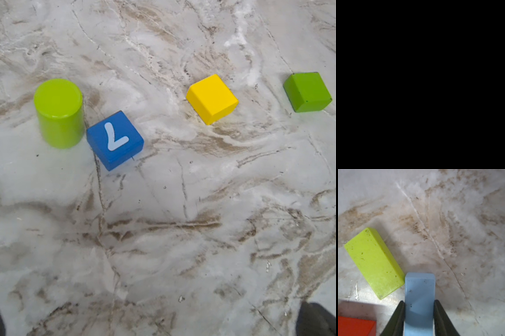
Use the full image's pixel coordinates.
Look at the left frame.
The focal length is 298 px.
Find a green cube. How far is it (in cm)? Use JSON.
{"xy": [306, 92], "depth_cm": 25.8}
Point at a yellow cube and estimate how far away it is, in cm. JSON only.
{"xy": [212, 99], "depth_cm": 23.8}
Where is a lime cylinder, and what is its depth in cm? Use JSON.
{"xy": [59, 112], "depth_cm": 18.4}
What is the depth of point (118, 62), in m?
0.257
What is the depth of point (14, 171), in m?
0.202
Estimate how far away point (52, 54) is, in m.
0.249
